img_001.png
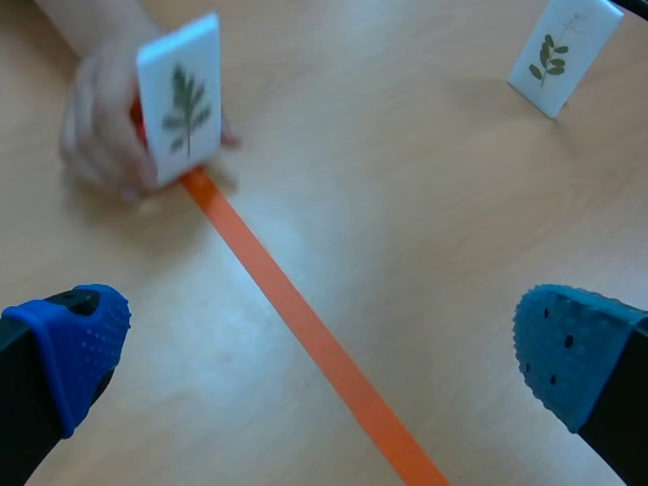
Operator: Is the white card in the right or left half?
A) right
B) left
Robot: B
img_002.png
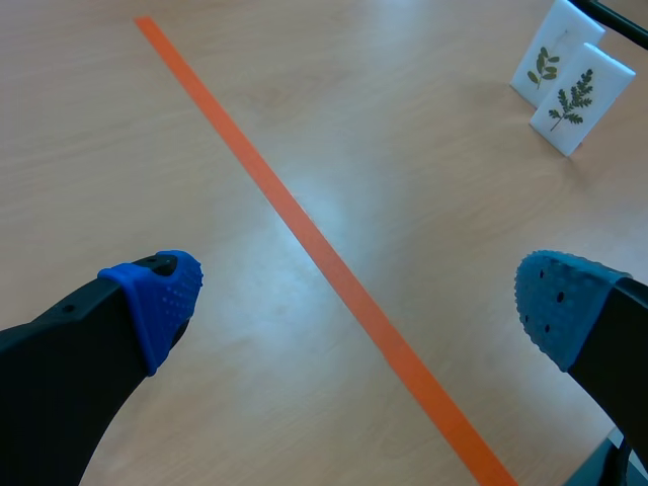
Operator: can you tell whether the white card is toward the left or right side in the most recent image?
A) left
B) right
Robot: B
